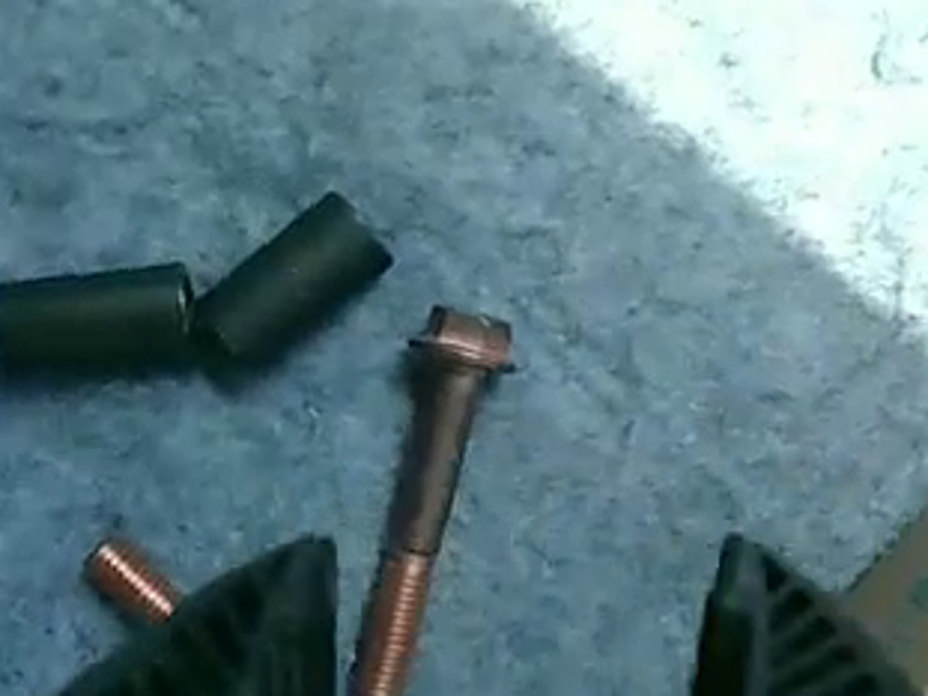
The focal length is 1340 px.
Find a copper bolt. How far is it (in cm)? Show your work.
Position in the image: (458, 350)
Opposite edges: (402, 694), (469, 314)
Size in pixels = √((469 − 402)² + (694 − 314)²) = 386 px
Actual size ≈ 7.1 cm
Distance from the camera = focal length × actual size ÷ size in pixels = 1340 × 7.1 ÷ 386 = 24.6 cm
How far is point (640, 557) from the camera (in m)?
0.257
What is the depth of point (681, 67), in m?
0.265
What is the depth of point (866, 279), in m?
0.266
